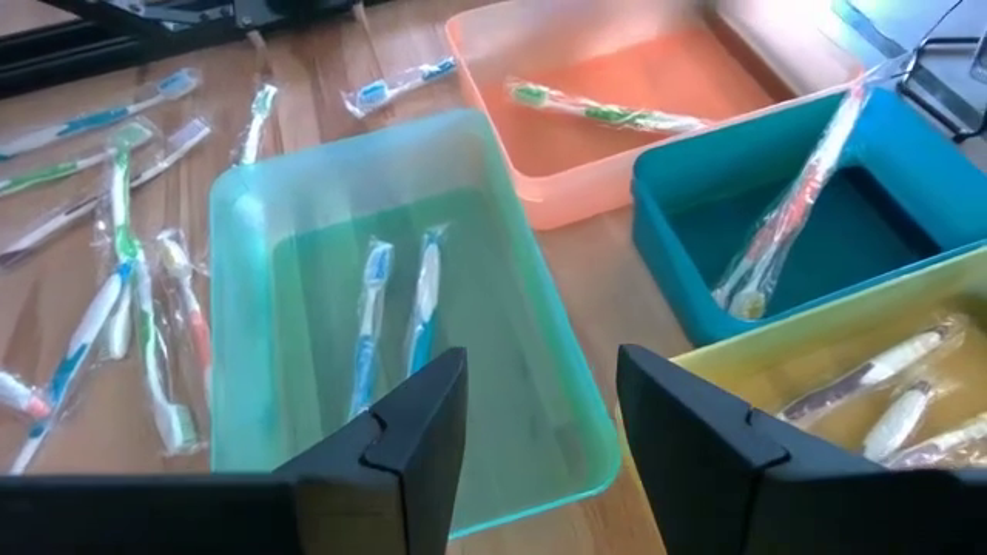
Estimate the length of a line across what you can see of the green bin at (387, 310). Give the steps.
Physical size: about 19.3 cm
Edge pixels: (209, 390), (557, 293)
Apparent size = sqrt((557 - 209)^2 + (390 - 293)^2) = 361 px
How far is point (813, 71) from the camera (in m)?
0.372
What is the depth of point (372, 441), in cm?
6.4
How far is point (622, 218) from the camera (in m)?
0.365
